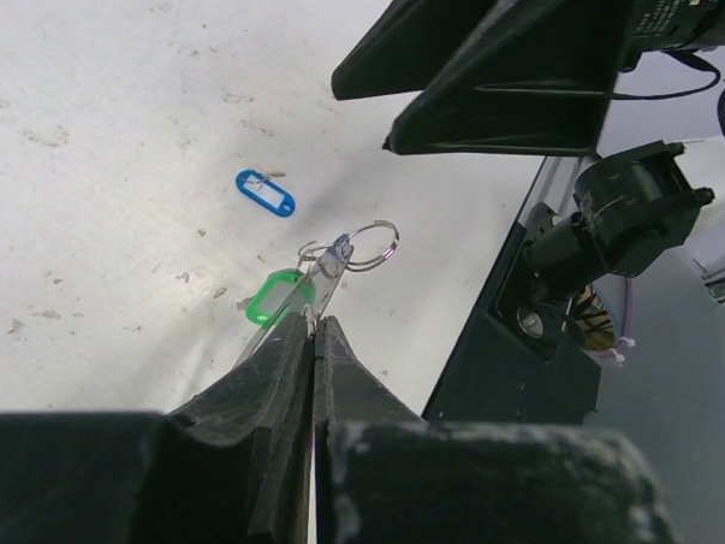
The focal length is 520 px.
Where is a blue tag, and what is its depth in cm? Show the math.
Position in the image: (272, 197)
Endpoints: (239, 174), (294, 211)
Size in pixels = √((294 − 239)² + (211 − 174)²) = 66 px
Real size ≈ 4.9 cm
Depth = focal length × real size / size in pixels = 520 × 4.9 / 66 = 38.6 cm
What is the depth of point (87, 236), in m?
0.30
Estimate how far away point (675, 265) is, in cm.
68.1
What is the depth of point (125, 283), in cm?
30.3
